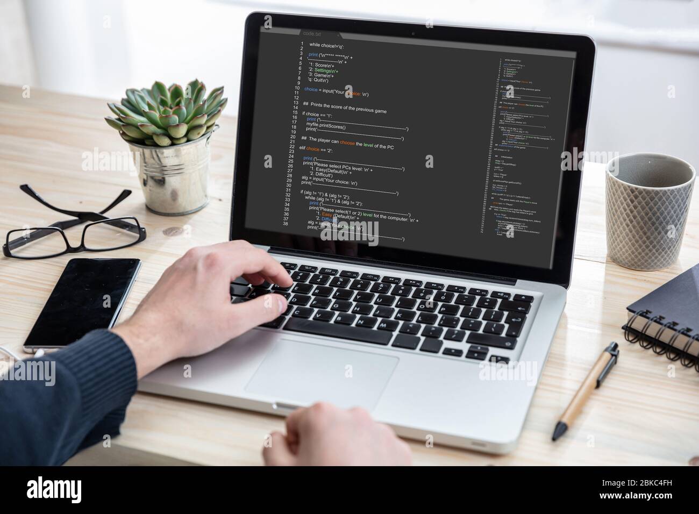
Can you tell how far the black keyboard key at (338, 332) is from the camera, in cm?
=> 90.3 cm
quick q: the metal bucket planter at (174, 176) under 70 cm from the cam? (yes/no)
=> No
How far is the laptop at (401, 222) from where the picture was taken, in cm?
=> 97.8 cm
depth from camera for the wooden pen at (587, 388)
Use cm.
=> 85.1 cm
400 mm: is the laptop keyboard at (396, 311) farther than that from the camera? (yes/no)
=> Yes
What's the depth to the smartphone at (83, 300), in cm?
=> 97.1 cm
